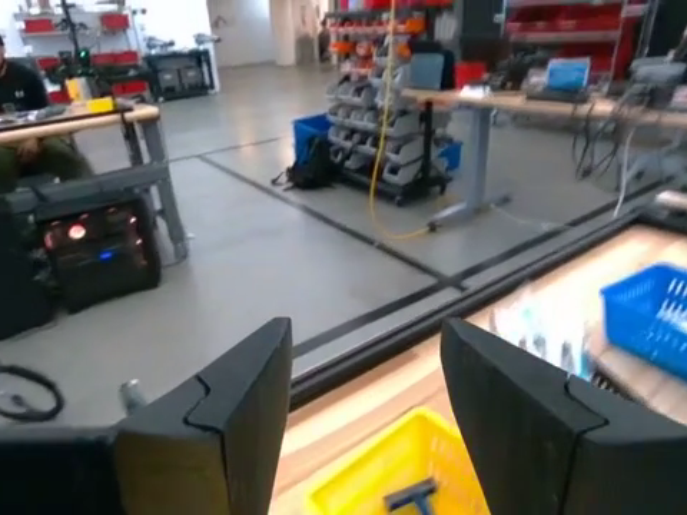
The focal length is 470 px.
Input: how far between the point at (312, 49) and the yellow basket at (410, 465)
A: 359 cm
B: 672 cm
C: 1258 cm
D: 2354 cm
Output: B
Input: depth of the yellow basket at (410, 465)
A: 49 cm
B: 33 cm
Output: B
Input: So how far away from us is the point at (458, 205) in this picture?
A: 628 cm
B: 326 cm
Output: B
Input: Camera-to-point at (69, 185) range?
A: 224 cm
B: 362 cm
Output: A
